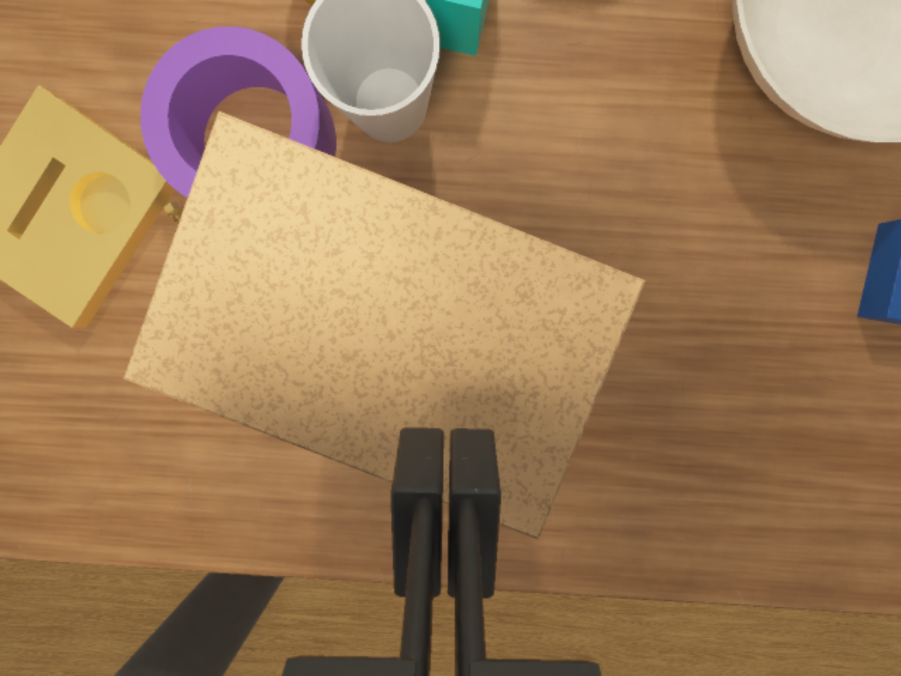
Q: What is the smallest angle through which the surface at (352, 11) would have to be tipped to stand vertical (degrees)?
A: 8 deg.
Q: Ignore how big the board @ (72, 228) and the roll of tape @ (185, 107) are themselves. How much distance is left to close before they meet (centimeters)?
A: 0.6cm.
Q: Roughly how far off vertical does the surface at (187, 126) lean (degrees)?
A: 0 deg.
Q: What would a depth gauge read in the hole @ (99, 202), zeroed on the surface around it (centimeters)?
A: 1.0cm.
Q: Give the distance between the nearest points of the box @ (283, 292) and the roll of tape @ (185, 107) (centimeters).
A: 4.7cm.
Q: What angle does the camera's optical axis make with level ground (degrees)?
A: 86 deg.
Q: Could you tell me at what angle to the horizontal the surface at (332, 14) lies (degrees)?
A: 82 deg.
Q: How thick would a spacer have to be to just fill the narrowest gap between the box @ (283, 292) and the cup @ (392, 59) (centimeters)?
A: 5.5cm.
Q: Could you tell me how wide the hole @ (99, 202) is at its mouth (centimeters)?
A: 4.1cm.
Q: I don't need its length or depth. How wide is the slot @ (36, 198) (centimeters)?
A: 1.0cm.
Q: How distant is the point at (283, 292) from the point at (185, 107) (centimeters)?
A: 27.9cm.
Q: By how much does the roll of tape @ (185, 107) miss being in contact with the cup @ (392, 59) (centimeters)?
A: 0.9cm.
